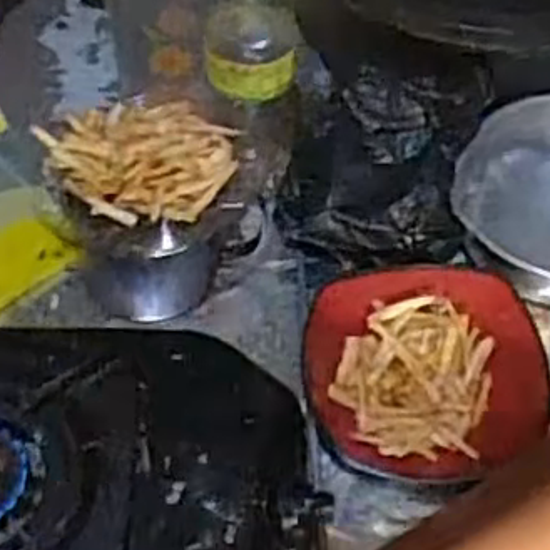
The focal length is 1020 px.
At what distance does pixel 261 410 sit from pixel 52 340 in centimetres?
15.9

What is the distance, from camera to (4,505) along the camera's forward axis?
2.233 ft

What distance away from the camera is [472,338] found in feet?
2.76

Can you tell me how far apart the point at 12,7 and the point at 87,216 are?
0.38 metres

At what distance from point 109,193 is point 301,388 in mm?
226

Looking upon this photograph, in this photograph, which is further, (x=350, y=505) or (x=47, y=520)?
(x=350, y=505)

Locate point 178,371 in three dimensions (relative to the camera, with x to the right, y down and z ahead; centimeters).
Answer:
(-7.0, 6.9, 73.2)

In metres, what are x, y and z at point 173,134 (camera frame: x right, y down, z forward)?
(-0.082, -0.113, 0.815)

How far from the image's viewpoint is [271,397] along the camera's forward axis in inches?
29.45

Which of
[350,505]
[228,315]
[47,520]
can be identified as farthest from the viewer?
[228,315]

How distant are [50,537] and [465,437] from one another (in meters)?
0.34

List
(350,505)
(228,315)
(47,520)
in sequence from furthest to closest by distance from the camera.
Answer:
(228,315)
(350,505)
(47,520)

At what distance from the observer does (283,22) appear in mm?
827

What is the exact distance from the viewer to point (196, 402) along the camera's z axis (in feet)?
2.38

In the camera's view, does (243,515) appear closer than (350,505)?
Yes

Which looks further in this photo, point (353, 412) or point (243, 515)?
point (353, 412)

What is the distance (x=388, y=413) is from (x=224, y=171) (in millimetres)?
229

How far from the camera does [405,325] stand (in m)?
0.84

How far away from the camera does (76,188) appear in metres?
0.80

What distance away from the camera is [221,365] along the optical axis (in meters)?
0.75

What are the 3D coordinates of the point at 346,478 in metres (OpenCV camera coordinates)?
(0.054, 0.157, 0.800)

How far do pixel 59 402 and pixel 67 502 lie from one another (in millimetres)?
72

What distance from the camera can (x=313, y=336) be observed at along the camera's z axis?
0.83 meters
